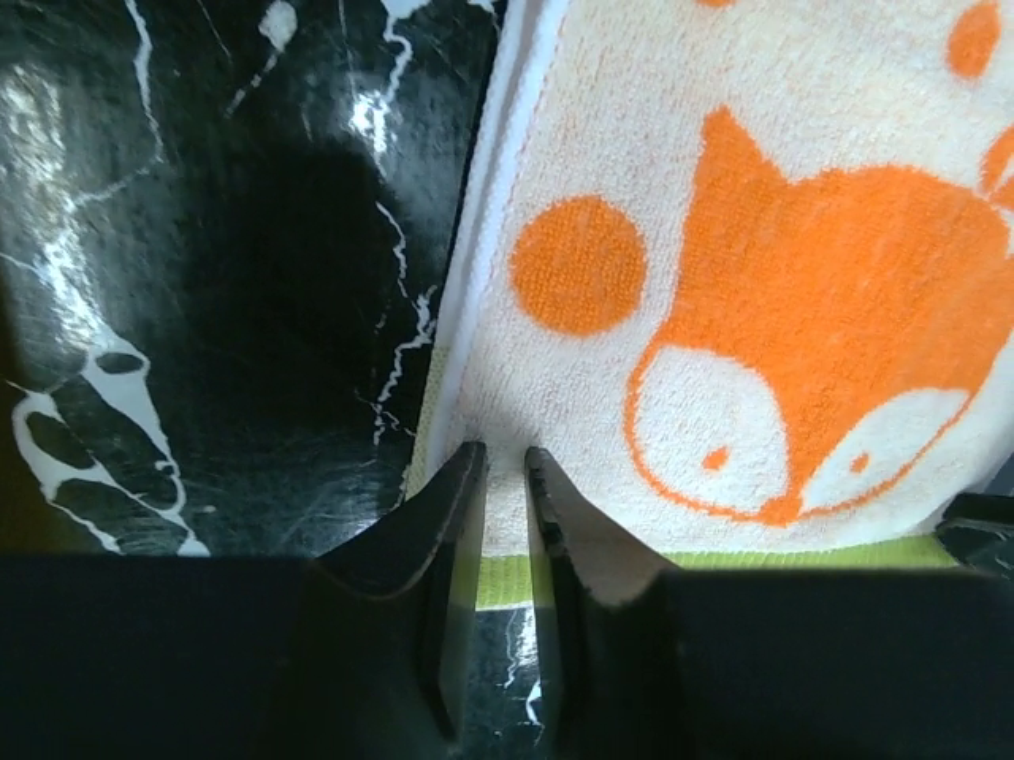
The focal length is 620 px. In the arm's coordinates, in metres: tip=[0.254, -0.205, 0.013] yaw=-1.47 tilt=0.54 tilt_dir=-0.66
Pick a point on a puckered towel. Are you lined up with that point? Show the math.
Puckered towel: at (745, 238)
Spot straight below the gripper: (498, 461)
Error right in the image ≈ 0.059 m
Error up in the image ≈ 0.051 m
Image right, in the arm's axes = (cos(yaw), sin(yaw)) = (cos(-1.47), sin(-1.47)) = (0.101, -0.995)
Image up, in the arm's axes = (-sin(yaw), cos(yaw)) = (0.995, 0.101)
Move = error right × image right + error up × image up = 0.059 × (0.101, -0.995) + 0.051 × (0.995, 0.101) = (0.057, -0.054) m
New position = tip + move = (0.254, -0.205) + (0.057, -0.054) = (0.311, -0.259) m
Length of the move = √(0.057² + (-0.054)²) = 0.079 m
Lined up (within 0.02 m)? 0.079 ≥ 0.02, so no
